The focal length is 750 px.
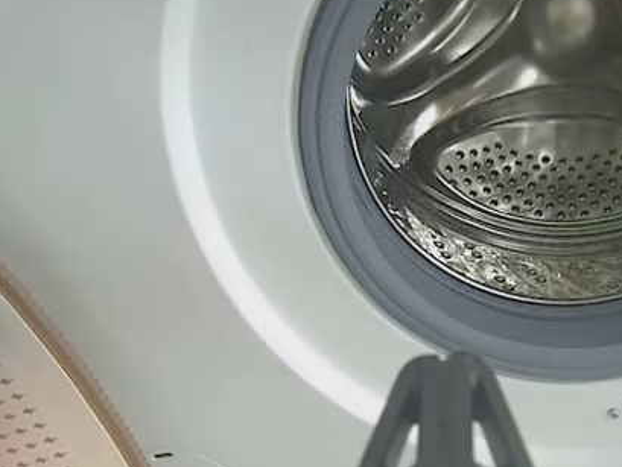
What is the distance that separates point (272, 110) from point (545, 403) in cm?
28.5

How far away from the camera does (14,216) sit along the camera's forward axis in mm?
567

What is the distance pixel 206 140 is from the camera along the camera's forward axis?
20.27 inches

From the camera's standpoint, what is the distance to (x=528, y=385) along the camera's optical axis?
0.532 meters

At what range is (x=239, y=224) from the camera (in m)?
0.536

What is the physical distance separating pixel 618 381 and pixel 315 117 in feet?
0.926

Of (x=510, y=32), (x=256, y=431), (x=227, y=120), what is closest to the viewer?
(x=227, y=120)

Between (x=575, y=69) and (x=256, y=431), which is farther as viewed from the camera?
(x=575, y=69)

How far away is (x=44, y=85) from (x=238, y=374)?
23.3 cm

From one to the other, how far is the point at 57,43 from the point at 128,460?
27.5 cm

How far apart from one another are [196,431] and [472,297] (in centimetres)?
25.2

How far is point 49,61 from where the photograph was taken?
50.1 centimetres

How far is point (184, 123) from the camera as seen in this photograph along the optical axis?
0.509 m

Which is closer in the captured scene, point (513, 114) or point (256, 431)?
point (256, 431)

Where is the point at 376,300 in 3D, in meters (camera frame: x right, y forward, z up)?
(0.046, 0.535, -0.048)

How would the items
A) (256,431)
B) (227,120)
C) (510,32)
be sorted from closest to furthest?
(227,120) < (256,431) < (510,32)

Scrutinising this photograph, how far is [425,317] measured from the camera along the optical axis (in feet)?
1.739

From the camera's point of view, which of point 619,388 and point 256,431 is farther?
point 256,431

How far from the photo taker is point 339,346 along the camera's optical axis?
0.559 meters

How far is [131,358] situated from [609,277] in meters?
0.367

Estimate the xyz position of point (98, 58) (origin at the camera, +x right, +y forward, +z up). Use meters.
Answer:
(-0.124, 0.491, 0.102)

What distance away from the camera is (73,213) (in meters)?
0.550

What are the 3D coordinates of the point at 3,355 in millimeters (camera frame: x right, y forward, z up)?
(-198, 522, -81)
